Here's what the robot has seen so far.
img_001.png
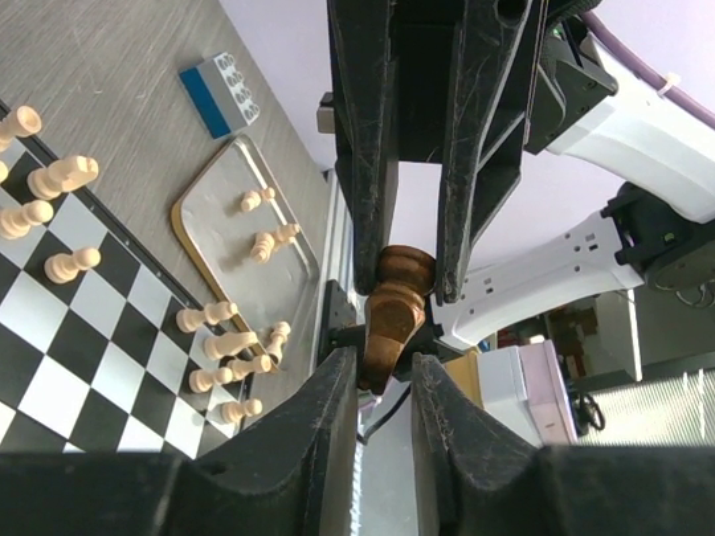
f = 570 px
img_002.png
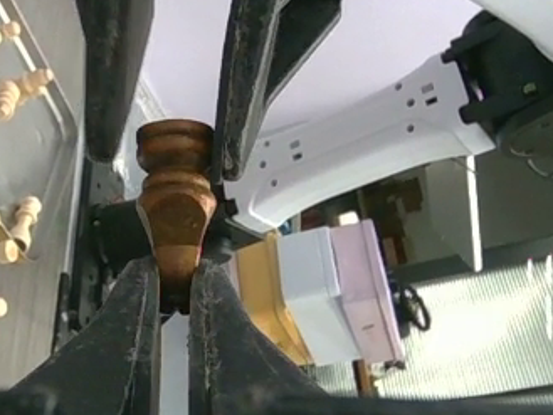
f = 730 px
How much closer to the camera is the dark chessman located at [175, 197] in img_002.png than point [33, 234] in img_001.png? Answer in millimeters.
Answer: 170
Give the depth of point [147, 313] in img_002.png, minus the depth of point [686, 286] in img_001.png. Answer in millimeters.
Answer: -361
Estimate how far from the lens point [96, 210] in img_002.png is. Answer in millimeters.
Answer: 634
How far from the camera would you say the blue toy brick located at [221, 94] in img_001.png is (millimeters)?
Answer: 527
